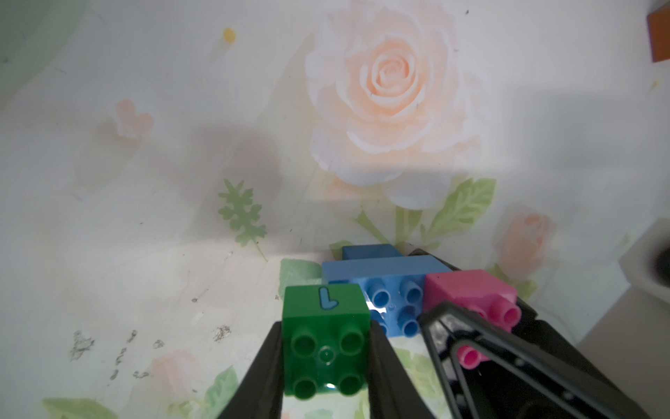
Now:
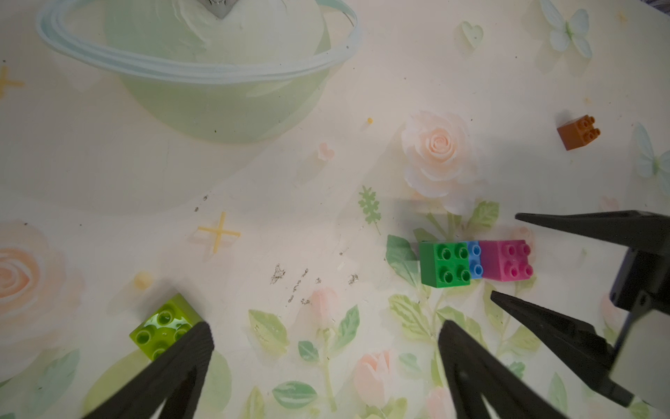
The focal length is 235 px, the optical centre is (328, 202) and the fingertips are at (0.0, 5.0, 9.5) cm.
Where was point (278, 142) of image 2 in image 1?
[17, 110]
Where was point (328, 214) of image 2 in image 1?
[159, 238]
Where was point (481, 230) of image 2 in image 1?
[455, 230]
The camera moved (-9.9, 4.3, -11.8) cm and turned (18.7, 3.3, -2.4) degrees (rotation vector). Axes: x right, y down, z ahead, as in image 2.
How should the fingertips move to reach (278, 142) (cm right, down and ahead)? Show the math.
In image 1: (17, 110)
Lens distortion: small
Corrected for the turn = (17, 110) rotated by (-18.7, -3.3, 2.4) degrees = (8, 174)
Shift in x = 8 - 278 = -270 px
Pixels from centre = 8 - 328 = -320 px
Depth = (focal length * move right - pixels from centre * move ahead) / shift = (235 * (-9.9) - (-320) * (-11.8)) / (-270) = (-2326.5 - 3776) / (-270) = -6102.5 / (-270) = 22.6 cm
Right of the camera ~ -4.7 cm
Down from the camera ~ -5.4 cm
Offset = (right, down, depth) - fingertips = (-4.7, -5.4, 22.6) - (0.0, 5.0, 9.5) = (-4.7, -10.4, 13.1) cm
Between the fingers? no
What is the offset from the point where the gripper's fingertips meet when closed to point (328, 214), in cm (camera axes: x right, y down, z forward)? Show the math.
In image 1: (159, 238)
Lens distortion: small
Corrected for the turn = (159, 238) rotated by (-18.7, -3.3, 2.4) degrees = (113, 319)
Shift in x = 113 - 328 = -215 px
Pixels from centre = 113 - 328 = -215 px
Depth = (focal length * move right - pixels from centre * move ahead) / shift = (235 * (-9.9) - (-215) * (-11.8)) / (-215) = (-2326.5 - 2537) / (-215) = -4863.5 / (-215) = 22.6 cm
Right of the camera = (x - centre x) * depth / focal length = (328 - 328) * 22.6 / 235 = 0.0 cm
Down from the camera = (y - centre y) * depth / focal length = (214 - 202) * 22.6 / 235 = 1.2 cm
Offset = (right, down, depth) - fingertips = (0.0, 1.2, 22.6) - (0.0, 5.0, 9.5) = (0.0, -3.8, 13.1) cm
Between the fingers? no
